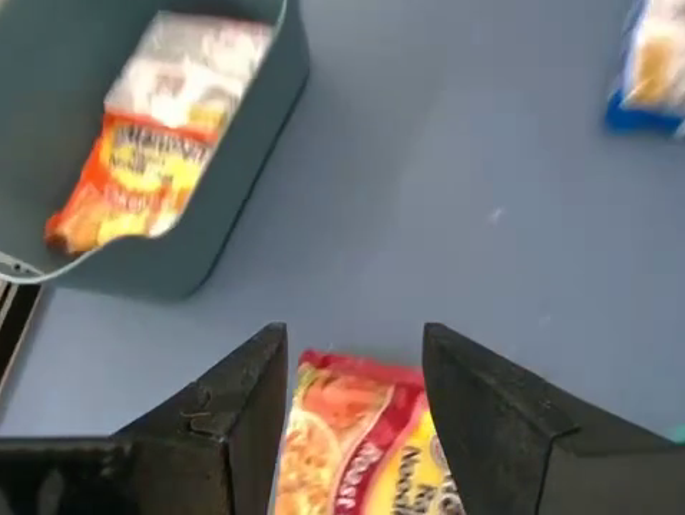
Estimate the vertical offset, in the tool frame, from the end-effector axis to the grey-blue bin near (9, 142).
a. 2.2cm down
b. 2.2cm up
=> b
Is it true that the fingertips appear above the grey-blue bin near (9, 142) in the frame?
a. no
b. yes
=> a
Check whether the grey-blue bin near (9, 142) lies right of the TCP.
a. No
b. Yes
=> a
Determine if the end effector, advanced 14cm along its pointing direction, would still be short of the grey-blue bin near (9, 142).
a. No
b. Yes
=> b
